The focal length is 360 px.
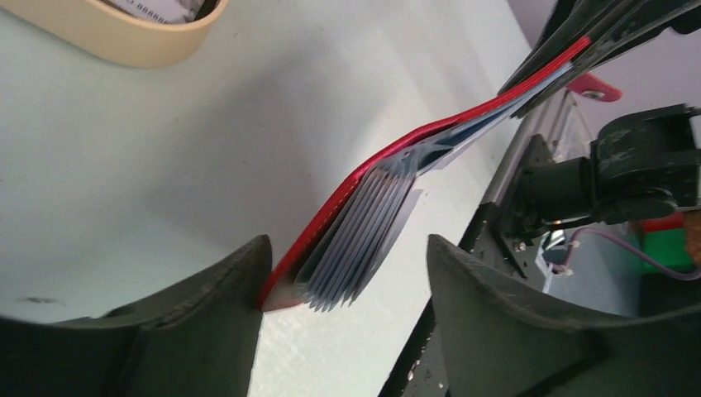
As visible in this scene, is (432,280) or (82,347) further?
(432,280)

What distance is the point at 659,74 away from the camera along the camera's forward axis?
53.3 centimetres

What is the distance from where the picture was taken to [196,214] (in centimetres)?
17.7

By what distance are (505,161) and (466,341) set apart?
0.348 m

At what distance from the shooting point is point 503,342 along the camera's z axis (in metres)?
0.072

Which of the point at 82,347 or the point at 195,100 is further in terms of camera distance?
the point at 195,100

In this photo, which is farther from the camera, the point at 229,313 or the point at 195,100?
the point at 195,100

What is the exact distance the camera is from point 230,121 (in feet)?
0.654

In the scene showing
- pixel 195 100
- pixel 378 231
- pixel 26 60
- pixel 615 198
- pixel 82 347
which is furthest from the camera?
pixel 615 198

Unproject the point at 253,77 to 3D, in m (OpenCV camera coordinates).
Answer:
(-0.060, -0.074, 0.215)

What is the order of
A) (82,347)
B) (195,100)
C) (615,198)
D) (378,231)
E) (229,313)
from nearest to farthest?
1. (82,347)
2. (229,313)
3. (378,231)
4. (195,100)
5. (615,198)

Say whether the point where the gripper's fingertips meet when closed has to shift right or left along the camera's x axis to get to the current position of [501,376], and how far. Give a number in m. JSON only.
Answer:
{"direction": "right", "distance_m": 0.033}

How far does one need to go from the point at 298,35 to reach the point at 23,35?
0.146 metres

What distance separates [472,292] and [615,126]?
0.330m

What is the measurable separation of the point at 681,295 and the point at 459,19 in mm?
572

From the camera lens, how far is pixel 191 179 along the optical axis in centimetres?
17.9

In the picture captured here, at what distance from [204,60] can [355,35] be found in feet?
0.435

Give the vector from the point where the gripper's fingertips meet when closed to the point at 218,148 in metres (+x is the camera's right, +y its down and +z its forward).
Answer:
(-0.071, -0.046, 0.042)

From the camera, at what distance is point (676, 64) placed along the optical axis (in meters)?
0.516

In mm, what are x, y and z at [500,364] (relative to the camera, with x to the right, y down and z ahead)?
(31, 35, 74)

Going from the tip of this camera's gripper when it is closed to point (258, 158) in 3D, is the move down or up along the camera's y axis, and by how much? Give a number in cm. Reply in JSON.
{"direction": "up", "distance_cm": 4.2}

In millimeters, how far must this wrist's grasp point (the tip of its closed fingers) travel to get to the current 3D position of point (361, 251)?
28

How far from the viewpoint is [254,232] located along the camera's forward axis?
0.195m

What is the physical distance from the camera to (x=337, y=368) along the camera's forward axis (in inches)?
8.28

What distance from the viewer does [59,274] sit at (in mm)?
139

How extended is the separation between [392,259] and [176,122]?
164 mm

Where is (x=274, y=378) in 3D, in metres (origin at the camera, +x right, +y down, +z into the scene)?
(-0.041, 0.093, 0.185)
